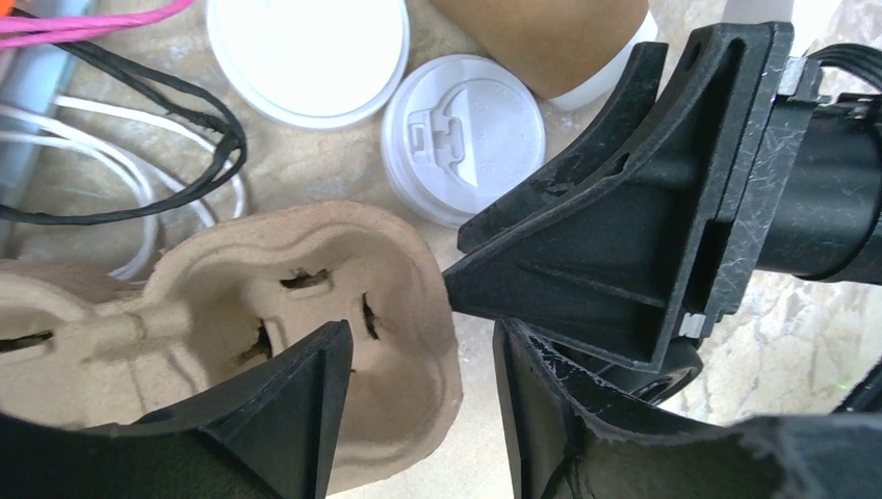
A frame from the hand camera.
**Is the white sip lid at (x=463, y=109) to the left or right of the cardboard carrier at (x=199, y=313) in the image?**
Right.

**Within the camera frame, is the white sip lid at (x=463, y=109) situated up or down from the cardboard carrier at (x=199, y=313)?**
Up.

